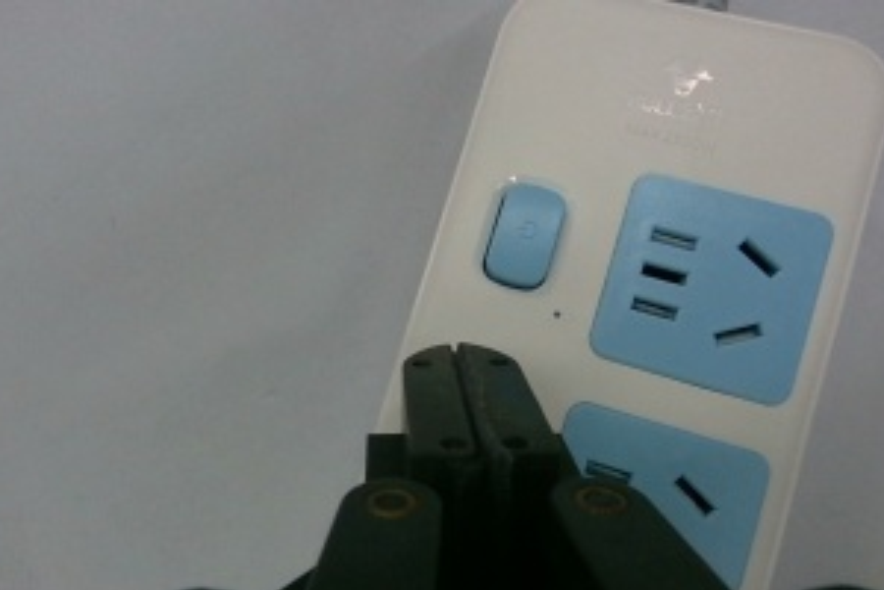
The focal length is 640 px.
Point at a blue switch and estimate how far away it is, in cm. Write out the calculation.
Location: (525, 231)
Endpoints: (511, 283), (537, 187)
Size in pixels = sqrt((537 - 511)**2 + (283 - 187)**2) = 99 px
True size ~ 1.8 cm
Depth = focal length * true size / size in pixels = 640 * 1.8 / 99 = 11.6 cm
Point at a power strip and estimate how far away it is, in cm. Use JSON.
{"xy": [723, 178], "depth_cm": 11.2}
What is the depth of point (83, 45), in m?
0.166
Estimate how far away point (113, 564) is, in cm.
14.9
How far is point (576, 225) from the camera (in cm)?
11.4
